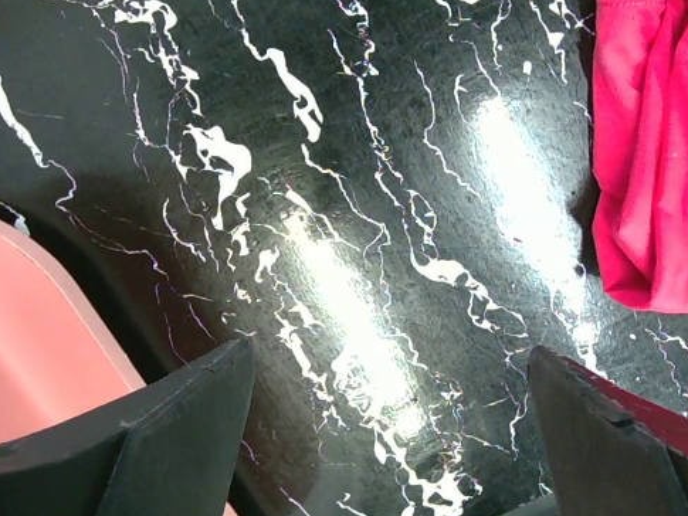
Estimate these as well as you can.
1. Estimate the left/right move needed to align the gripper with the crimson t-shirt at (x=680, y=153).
right by 141 mm
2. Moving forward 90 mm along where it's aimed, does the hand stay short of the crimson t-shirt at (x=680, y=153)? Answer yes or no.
yes
